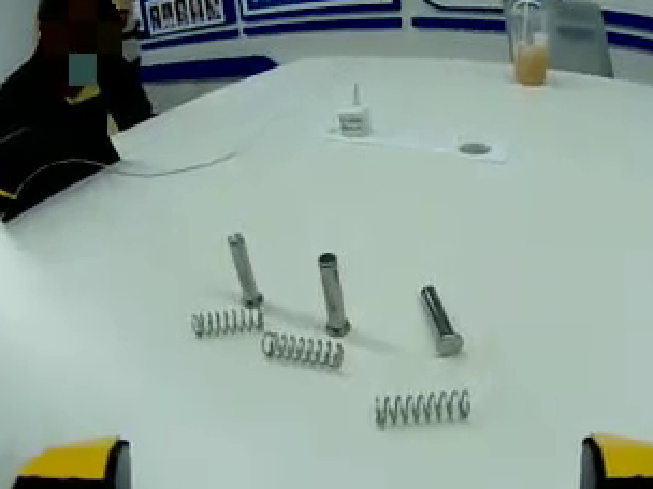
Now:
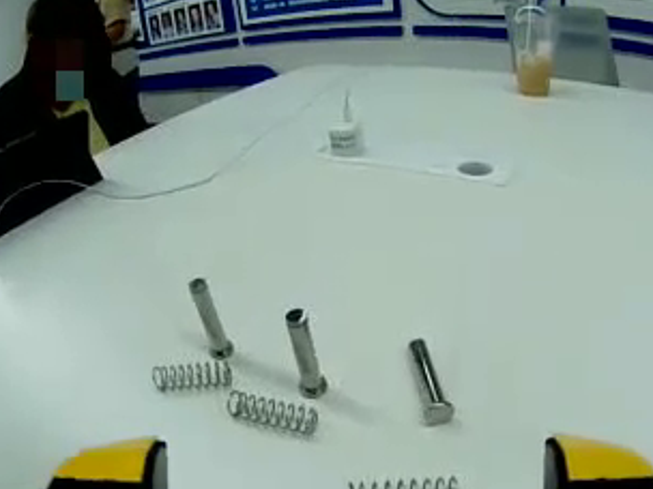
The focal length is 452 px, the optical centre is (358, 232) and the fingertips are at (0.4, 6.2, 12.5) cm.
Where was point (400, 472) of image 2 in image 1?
[420, 388]
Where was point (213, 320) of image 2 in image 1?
[247, 272]
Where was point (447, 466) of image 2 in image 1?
[460, 383]
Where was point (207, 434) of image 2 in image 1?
[241, 373]
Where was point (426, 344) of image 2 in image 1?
[436, 291]
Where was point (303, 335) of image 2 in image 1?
[333, 277]
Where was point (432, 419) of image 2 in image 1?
[444, 350]
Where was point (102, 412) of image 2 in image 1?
[136, 366]
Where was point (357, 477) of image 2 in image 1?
[383, 392]
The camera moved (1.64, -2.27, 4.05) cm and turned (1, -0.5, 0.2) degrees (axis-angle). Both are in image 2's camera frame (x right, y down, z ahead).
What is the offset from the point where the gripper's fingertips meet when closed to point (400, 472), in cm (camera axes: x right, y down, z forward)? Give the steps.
In image 1: (420, 388)
Lens distortion: too large to triangulate
Estimated depth ≈ 20.3 cm
Right of the camera ≈ 2.1 cm
Down from the camera ≈ 12.1 cm
From the fingertips = (right, down, depth) - fingertips = (2.1, 12.1, 20.3) - (0.4, 6.2, 12.5) = (1.7, 5.9, 7.8) cm
Would closing now pinch that exact spot? no
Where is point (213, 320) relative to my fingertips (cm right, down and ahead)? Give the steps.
In image 1: (247, 272)
Lens distortion: too large to triangulate
Estimated depth ≈ 27.4 cm
Right of the camera ≈ -9.2 cm
Down from the camera ≈ 5.6 cm
From the fingertips = (right, down, depth) - fingertips = (-9.2, 5.6, 27.4) - (0.4, 6.2, 12.5) = (-9.6, -0.6, 14.9) cm
Would closing now pinch that exact spot? no
